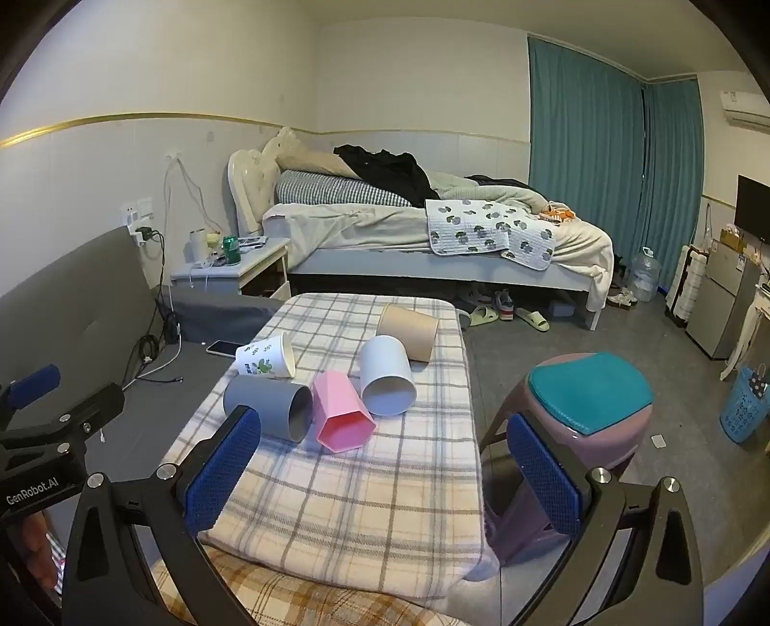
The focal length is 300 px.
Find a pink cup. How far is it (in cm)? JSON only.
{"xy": [343, 422], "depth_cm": 31.0}
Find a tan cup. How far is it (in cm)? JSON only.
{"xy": [415, 329], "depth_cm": 44.0}
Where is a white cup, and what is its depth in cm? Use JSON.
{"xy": [268, 357], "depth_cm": 40.1}
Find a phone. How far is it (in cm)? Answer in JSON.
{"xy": [223, 348], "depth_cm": 82.1}
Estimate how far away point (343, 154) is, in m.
1.57
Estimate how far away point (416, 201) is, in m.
1.47
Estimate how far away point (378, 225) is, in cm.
139.6
